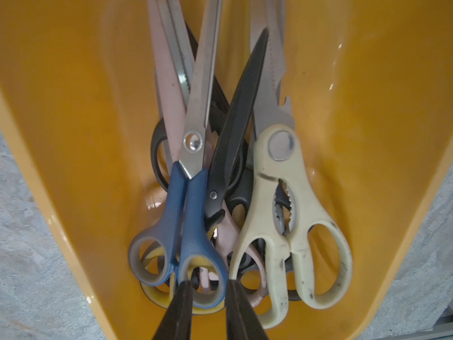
Along the gripper's axis, how far is the broad bright blade seen at (271, 114) ahead of the jaws? I need it in inches.
=> 2 inches
Is the broad bright blade seen at (271, 114) to the gripper's left or to its right?
=> right
In the end effector frame, what up/down move lines me up with the broad bright blade seen at (271, 114)? I need it in inches.
=> up: 3 inches
